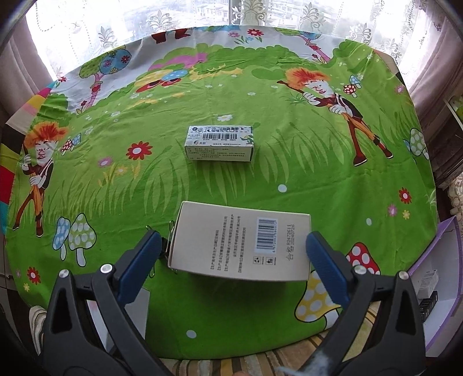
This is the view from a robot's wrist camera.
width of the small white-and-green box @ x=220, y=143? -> Around 4.0 cm, I'd say.
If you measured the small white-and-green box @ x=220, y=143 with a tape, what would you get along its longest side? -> Somewhere around 7.3 cm.
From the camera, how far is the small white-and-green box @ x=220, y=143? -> 18.4 cm, roughly.
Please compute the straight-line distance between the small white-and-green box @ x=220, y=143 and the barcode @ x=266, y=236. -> Straight line: 10.9 cm.
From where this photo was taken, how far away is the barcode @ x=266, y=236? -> The depth is 11.6 cm.
